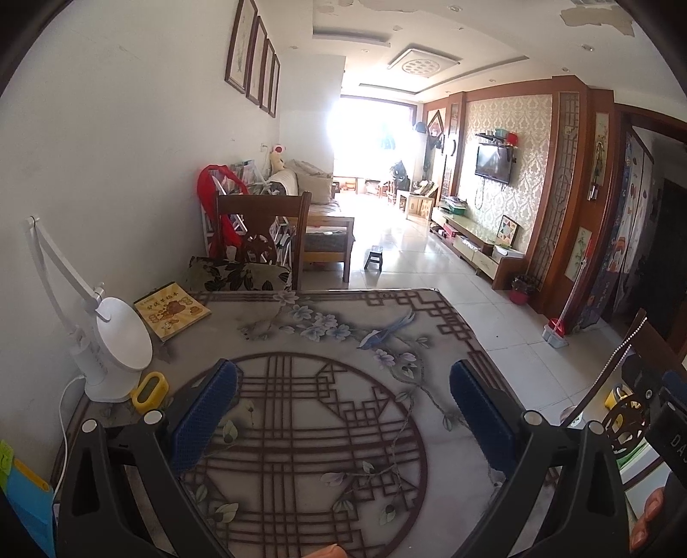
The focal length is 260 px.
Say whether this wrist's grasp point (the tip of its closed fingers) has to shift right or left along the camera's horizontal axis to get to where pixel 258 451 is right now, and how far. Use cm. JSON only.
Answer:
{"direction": "left", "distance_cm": 12.6}

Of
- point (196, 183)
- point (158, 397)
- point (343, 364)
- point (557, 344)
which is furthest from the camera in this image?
point (557, 344)

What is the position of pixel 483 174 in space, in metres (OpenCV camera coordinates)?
(1.855, -1.517, 2.918)

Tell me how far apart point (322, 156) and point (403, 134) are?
228.1 centimetres

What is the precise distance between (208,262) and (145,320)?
0.373 meters

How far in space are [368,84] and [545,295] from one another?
4.341 m

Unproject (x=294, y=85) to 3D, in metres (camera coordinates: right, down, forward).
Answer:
(-0.633, -2.650, 2.646)

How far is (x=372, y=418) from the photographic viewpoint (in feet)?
1.294

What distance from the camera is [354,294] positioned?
2.403 ft

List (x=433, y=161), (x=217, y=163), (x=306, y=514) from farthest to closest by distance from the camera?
(x=433, y=161) > (x=217, y=163) > (x=306, y=514)

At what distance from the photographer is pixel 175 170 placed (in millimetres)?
761

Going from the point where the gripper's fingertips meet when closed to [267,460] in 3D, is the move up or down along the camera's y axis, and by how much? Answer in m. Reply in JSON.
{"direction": "down", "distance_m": 0.213}

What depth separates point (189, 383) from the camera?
1.343ft

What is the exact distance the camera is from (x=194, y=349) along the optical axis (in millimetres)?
489

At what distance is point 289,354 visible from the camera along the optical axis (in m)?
0.512

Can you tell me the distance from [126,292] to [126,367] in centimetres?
32.0

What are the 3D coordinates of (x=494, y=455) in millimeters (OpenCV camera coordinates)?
(52, 57, 66)

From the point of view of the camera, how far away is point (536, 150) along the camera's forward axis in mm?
1964

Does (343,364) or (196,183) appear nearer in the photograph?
(343,364)

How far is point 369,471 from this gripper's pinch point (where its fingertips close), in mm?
292

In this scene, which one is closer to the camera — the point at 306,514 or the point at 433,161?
the point at 306,514

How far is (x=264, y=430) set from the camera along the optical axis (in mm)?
357

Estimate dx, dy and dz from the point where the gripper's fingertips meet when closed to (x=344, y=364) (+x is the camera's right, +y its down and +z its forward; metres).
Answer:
(0.002, 0.111, 0.371)

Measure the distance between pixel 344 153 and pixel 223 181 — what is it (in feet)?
13.824

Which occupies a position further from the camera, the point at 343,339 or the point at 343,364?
the point at 343,339

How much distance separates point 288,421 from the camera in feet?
1.239

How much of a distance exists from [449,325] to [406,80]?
4.332 metres
